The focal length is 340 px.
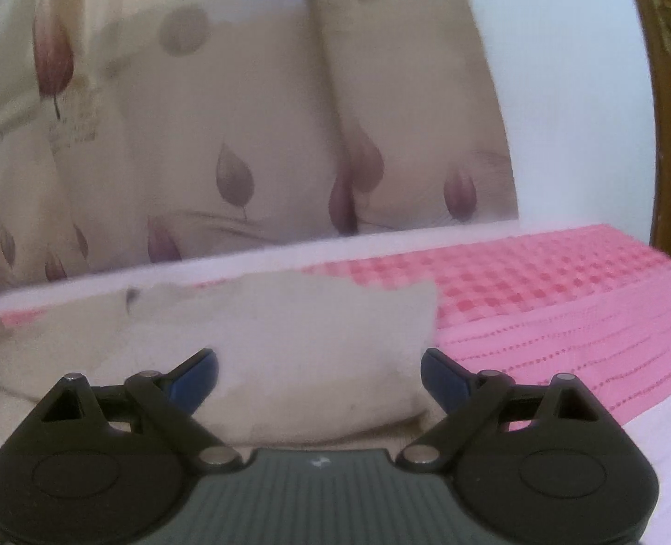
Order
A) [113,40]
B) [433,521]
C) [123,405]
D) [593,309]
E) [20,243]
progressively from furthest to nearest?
[20,243] → [113,40] → [593,309] → [123,405] → [433,521]

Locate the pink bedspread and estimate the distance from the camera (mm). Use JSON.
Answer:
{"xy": [556, 314], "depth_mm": 233}

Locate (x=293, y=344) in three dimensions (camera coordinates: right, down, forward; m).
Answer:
(-0.028, 0.049, 0.228)

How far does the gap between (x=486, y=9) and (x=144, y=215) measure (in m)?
0.58

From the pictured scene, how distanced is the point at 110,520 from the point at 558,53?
63.5 cm

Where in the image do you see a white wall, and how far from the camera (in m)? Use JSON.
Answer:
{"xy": [565, 101], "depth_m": 0.404}

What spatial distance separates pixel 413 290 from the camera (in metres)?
0.28

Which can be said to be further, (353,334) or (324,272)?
(324,272)

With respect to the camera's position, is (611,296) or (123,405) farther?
(611,296)

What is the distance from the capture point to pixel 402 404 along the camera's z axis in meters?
0.16

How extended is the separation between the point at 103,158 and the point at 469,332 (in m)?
0.50

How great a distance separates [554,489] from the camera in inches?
1.61

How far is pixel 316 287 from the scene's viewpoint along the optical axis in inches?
11.98

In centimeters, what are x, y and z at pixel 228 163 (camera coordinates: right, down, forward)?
(-14.3, -14.6, 43.2)

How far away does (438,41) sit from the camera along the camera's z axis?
1.177ft

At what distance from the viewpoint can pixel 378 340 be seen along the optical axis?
21.7cm

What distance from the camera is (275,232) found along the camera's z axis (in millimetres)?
474

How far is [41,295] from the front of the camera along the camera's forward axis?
16.93 inches

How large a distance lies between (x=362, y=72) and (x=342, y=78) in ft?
0.08
